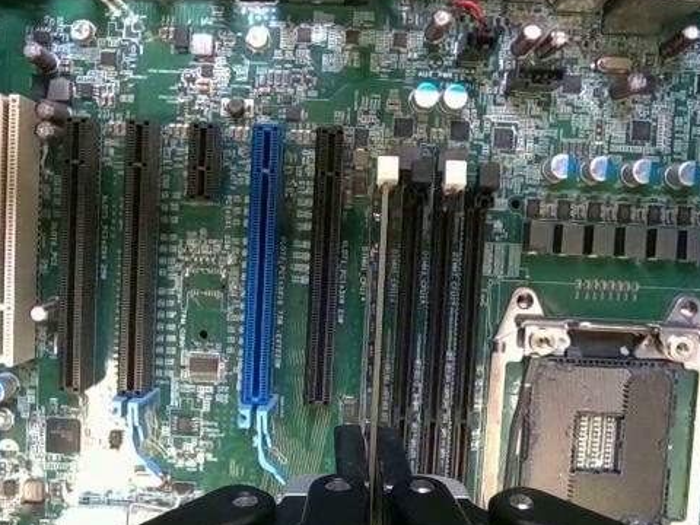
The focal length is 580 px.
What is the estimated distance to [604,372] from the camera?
19.6 centimetres

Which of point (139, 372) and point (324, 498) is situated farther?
point (139, 372)

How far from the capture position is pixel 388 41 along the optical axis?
0.191 m

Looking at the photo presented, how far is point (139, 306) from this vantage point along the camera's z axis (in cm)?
18.1

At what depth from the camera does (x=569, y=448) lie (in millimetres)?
196

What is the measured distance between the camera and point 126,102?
188 mm

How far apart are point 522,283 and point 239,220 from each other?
0.097m

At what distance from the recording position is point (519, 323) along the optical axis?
19.4 centimetres

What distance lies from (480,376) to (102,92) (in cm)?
15.8

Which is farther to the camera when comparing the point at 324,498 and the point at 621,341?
the point at 621,341

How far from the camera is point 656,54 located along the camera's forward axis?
7.66 inches

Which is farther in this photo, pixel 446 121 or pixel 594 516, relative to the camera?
pixel 446 121

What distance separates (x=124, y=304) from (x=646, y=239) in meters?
0.170

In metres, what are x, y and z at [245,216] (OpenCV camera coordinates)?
(-0.035, -0.015, 0.192)

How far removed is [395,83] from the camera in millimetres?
192

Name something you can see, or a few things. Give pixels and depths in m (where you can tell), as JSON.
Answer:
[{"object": "open processor socket", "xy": [601, 425], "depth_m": 0.197}, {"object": "ram", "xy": [375, 352]}]

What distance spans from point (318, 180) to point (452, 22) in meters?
0.069

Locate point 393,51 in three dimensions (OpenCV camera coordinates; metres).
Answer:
(0.014, -0.070, 0.191)
